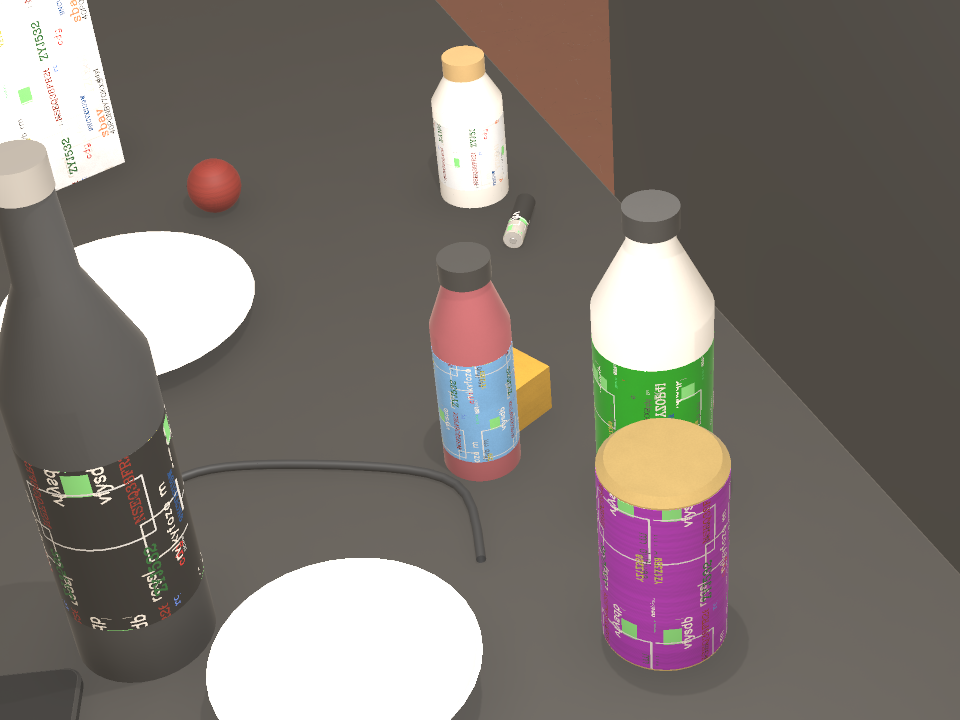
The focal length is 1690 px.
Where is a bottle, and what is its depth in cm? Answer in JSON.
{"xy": [651, 324], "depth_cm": 86.3}
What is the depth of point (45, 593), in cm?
95.2
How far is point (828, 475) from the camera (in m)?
0.98
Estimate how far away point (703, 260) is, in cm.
180.9
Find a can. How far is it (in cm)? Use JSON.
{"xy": [663, 542], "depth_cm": 81.2}
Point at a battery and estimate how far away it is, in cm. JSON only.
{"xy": [519, 220], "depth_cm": 119.0}
